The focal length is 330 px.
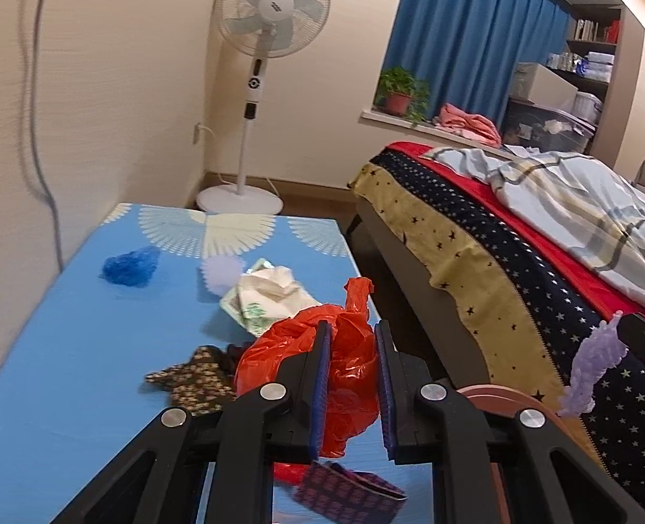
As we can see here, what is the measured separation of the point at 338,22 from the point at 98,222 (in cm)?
137.1

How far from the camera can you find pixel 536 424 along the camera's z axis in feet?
0.194

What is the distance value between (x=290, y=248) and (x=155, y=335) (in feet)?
0.923

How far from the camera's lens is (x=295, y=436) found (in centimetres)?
7.1

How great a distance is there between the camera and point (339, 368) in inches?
4.90

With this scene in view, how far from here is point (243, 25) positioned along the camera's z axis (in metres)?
0.952

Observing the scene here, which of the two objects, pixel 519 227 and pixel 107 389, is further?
pixel 519 227

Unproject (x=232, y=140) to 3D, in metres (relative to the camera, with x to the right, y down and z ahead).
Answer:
(-0.454, -0.592, 1.484)

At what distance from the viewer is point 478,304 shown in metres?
0.553

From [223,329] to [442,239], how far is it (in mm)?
530

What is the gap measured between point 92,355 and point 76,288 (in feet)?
0.405

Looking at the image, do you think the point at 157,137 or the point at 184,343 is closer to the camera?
the point at 184,343

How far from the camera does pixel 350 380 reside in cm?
11.9

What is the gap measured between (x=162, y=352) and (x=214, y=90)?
1.395 meters

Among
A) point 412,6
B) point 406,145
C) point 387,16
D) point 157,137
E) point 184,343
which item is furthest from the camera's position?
point 412,6

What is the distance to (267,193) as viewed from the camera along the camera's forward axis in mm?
1523

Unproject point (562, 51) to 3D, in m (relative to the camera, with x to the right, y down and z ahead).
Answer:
(2.121, -1.913, 1.866)

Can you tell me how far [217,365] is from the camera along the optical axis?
0.933 feet

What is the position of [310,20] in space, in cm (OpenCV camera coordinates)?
(-7.1, -92.3, 100.3)

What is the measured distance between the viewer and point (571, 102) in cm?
180.5

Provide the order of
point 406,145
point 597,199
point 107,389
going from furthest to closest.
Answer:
1. point 406,145
2. point 597,199
3. point 107,389

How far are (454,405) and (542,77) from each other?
2.687 m

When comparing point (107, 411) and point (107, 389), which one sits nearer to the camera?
point (107, 411)
